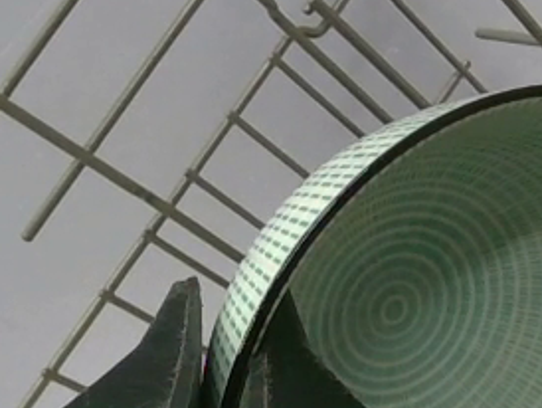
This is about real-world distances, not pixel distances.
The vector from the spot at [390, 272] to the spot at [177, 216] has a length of 6.5 in.
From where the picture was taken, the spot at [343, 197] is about 4.4 in away.
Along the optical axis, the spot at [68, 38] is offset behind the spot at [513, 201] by 8.2 in.
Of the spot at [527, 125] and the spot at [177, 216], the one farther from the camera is the spot at [177, 216].
